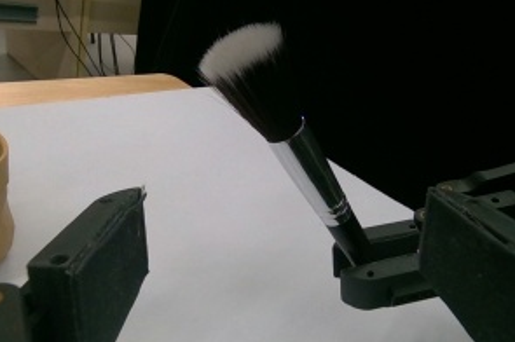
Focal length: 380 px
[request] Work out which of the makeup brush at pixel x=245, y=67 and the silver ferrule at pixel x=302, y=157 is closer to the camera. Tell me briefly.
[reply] It looks like the makeup brush is nearer.
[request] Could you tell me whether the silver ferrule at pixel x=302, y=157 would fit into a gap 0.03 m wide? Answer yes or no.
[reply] yes
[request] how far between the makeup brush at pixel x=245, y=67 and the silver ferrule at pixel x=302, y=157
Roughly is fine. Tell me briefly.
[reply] approx 0.04 m
